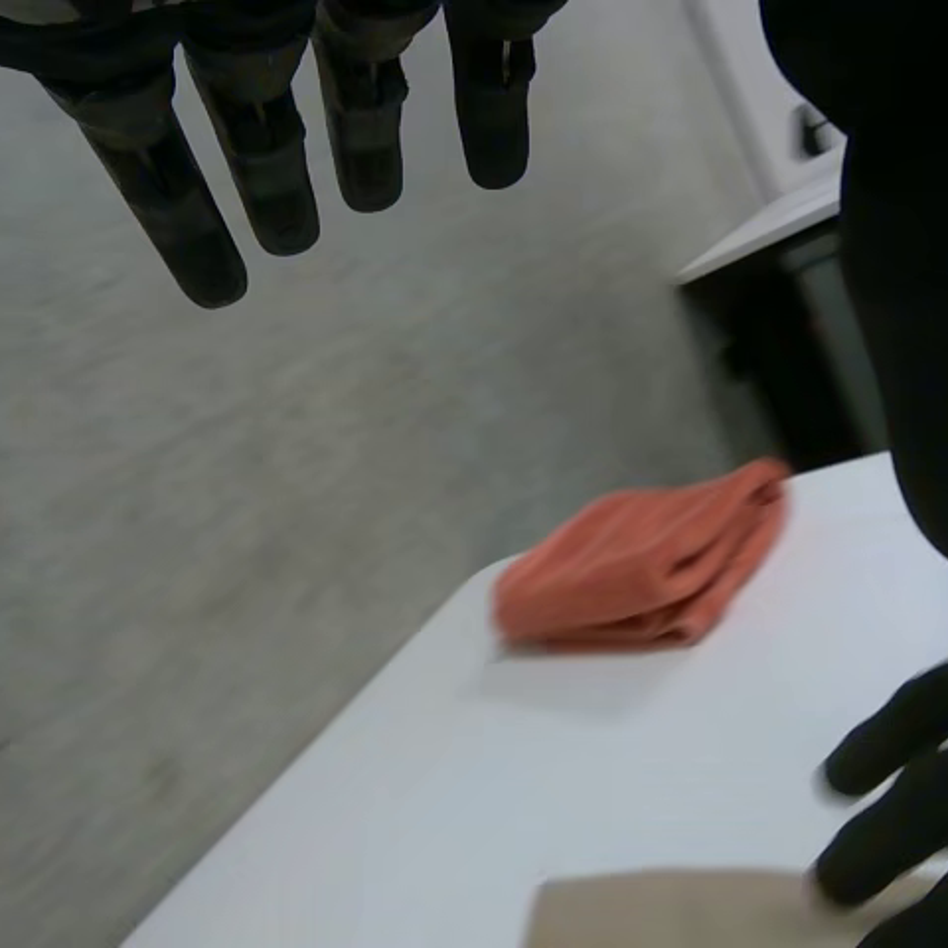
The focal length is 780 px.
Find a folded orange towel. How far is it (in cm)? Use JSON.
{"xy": [644, 571], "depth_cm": 52.2}
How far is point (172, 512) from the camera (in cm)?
67.1
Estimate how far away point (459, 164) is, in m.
1.154
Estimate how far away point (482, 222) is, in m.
1.164
